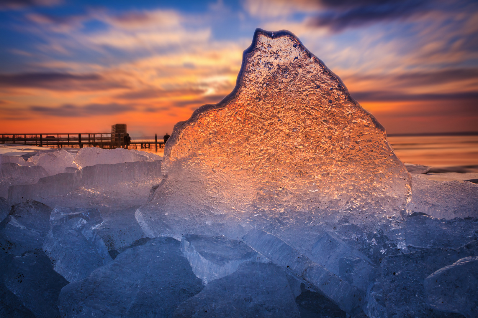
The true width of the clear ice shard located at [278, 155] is 58.0cm.
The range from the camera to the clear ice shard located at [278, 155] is 76.8cm.
